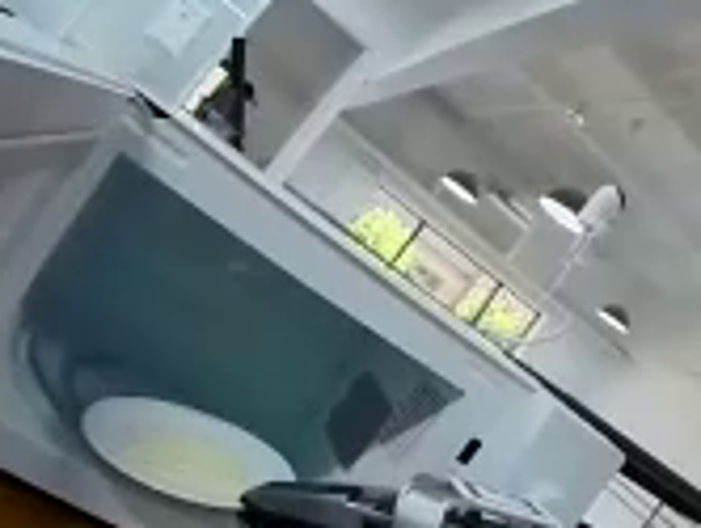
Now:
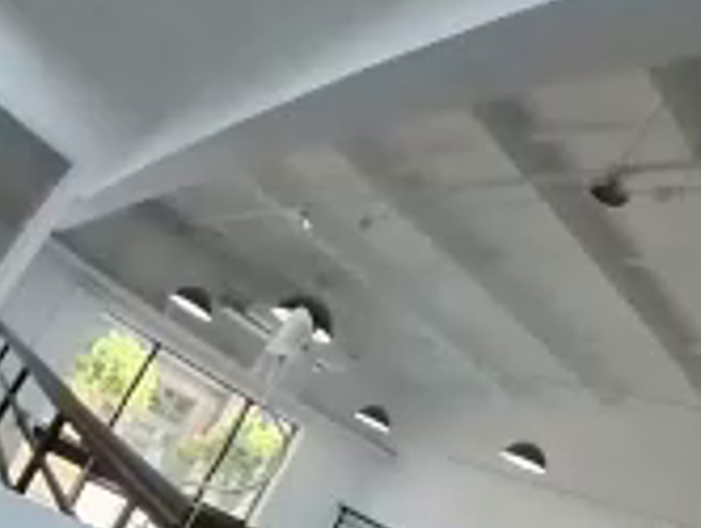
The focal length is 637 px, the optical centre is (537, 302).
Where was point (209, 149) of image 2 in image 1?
[494, 43]
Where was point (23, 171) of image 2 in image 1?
[315, 54]
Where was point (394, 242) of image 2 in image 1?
[659, 148]
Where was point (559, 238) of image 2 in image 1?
out of view
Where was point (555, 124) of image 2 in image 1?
out of view
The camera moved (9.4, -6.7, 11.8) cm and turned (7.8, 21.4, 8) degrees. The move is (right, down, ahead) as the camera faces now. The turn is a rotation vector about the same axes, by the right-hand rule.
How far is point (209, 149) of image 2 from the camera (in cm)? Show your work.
Same point in image 1: (494, 43)
Lens distortion: too large to triangulate
Depth ≈ 249.9 cm
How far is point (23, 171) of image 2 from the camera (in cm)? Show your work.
Same point in image 1: (315, 54)
Lens distortion: too large to triangulate
Depth ≈ 405.8 cm
